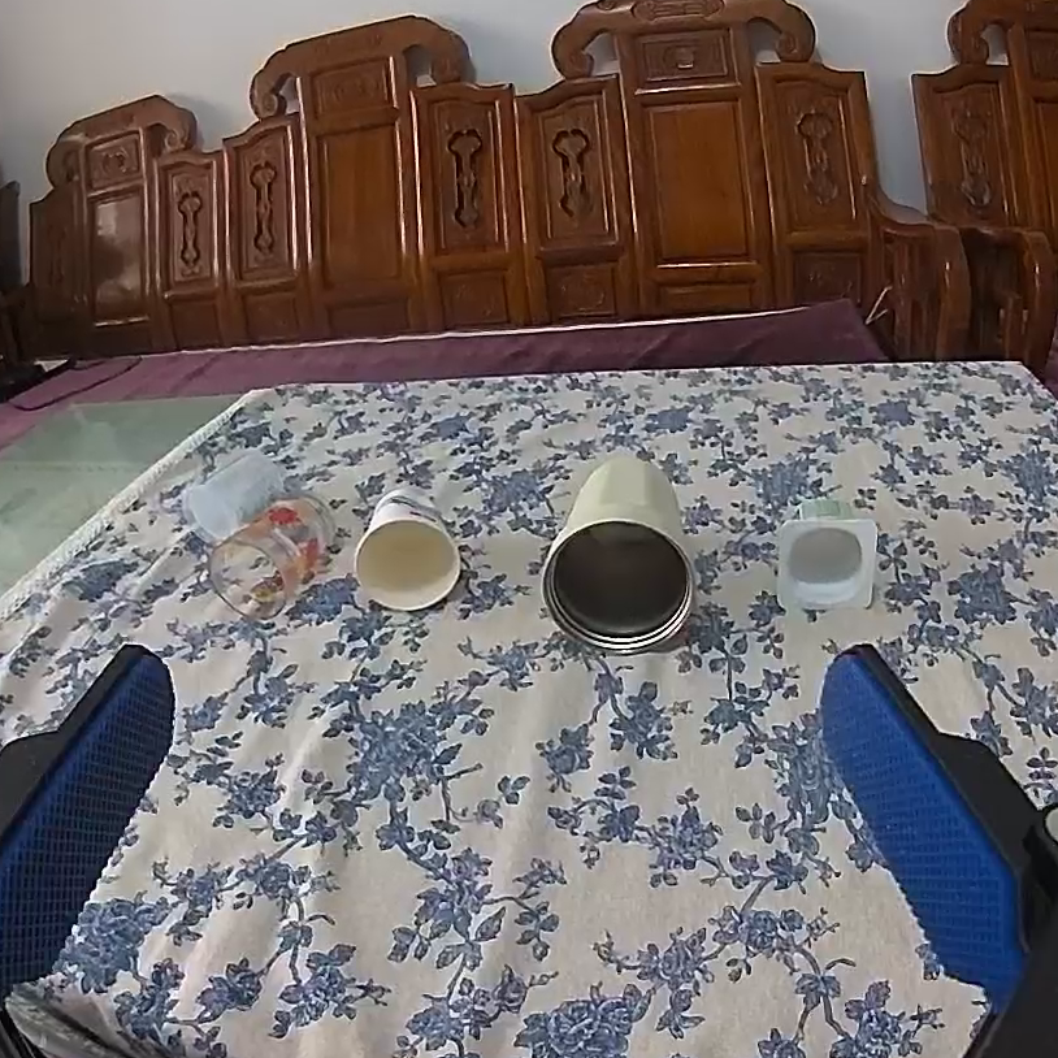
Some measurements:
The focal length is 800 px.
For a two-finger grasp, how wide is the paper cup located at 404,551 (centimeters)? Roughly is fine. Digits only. 7
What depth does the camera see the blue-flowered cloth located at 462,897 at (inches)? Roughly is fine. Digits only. 13
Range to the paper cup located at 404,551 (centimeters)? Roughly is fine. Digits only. 55
